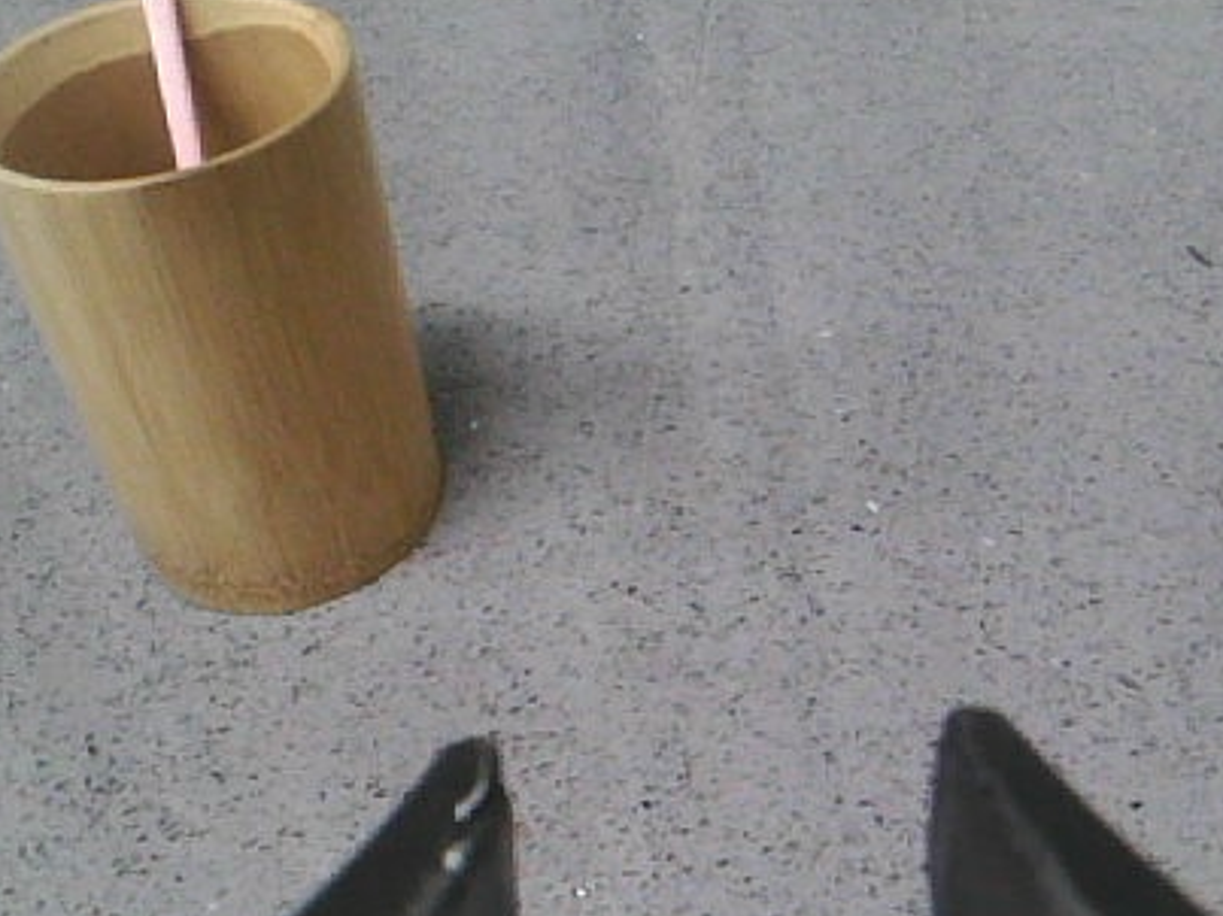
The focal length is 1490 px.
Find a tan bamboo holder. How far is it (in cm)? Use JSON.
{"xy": [216, 304], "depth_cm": 30.5}
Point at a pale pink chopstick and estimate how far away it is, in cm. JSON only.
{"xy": [177, 86], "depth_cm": 33.3}
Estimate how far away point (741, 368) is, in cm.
44.0
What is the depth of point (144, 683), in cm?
35.9
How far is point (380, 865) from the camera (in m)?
0.091
